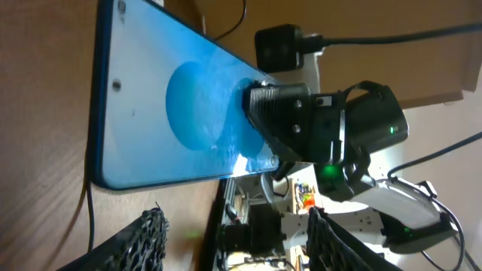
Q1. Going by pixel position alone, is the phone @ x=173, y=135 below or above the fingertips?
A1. above

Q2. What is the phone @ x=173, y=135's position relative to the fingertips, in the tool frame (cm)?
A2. 2.9 to the left, 2.5 up, 2.7 forward

